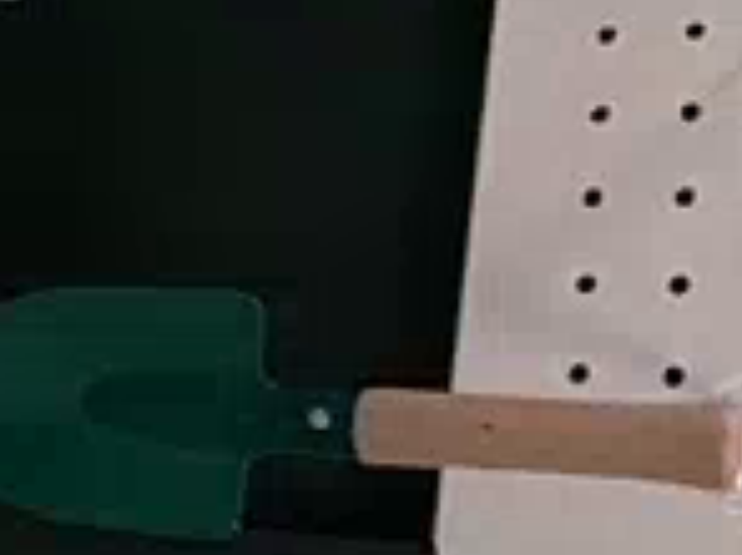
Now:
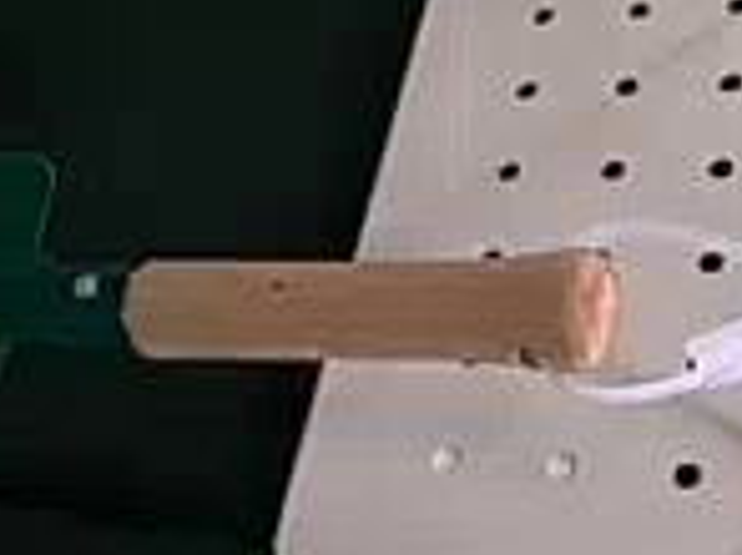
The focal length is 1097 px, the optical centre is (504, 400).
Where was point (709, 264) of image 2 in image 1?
out of view
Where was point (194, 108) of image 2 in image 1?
[276, 112]
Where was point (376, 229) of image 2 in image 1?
[480, 255]
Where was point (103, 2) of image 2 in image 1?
out of view
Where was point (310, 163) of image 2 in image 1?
[398, 171]
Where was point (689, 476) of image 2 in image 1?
out of view
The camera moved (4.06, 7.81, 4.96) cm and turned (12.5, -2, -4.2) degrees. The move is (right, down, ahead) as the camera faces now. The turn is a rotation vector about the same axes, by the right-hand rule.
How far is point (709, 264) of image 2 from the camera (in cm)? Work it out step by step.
Match in image 1: out of view, so can't triangulate
Depth by eye ≈ 27.7 cm
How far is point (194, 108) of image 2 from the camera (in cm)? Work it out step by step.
Match in image 1: (276, 112)
Lens distortion: small
Corrected for the turn = (276, 112) rotated by (-12.5, 2, 4.2) degrees = (335, 345)
Parallax in y = 345 − 108 = 237 px
Pixels from centre = 345 − 400 = -55 px
Depth = (focal length × move down − pixels from centre × move ahead) / parallax = (1097 × 7.81 − (-55) × 4.96) / 237 = (8567.57 − (-272.8)) / 237 = 8840.37 / 237 = 37.3 cm
